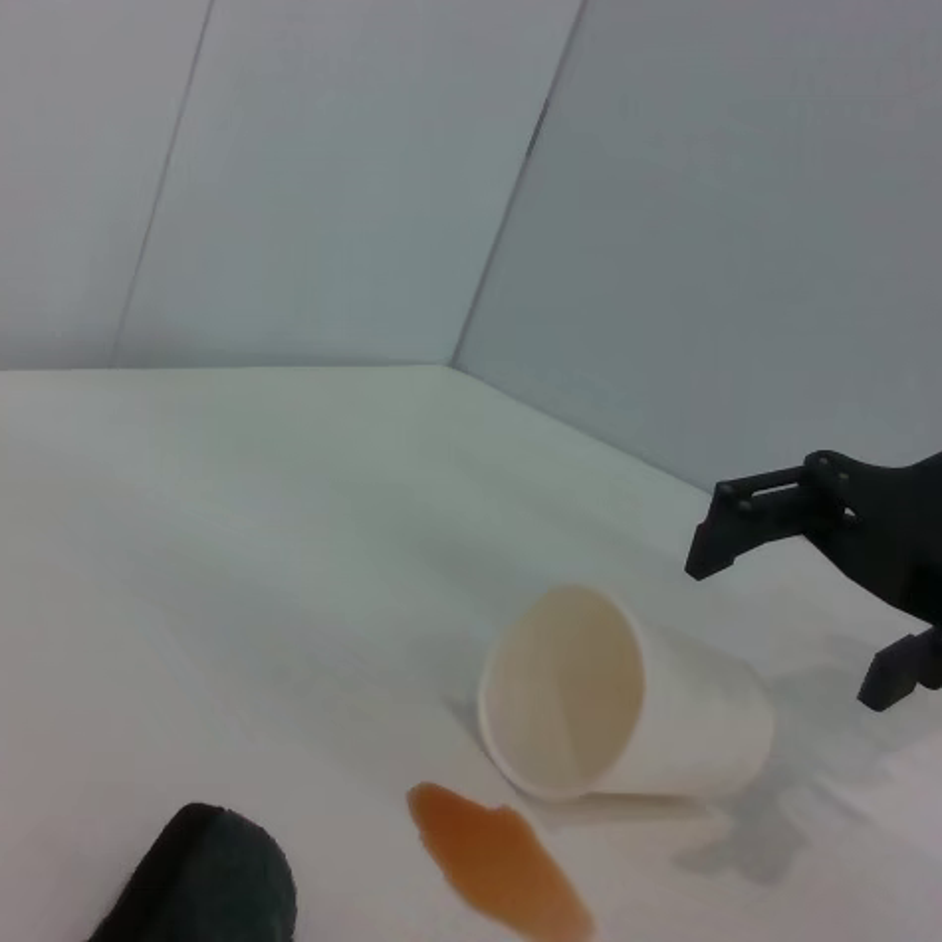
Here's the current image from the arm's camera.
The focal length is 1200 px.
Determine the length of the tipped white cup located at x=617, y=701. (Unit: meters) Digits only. 0.105
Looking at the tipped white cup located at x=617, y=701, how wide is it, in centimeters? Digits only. 6.3
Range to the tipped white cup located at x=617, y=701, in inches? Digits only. 15.7
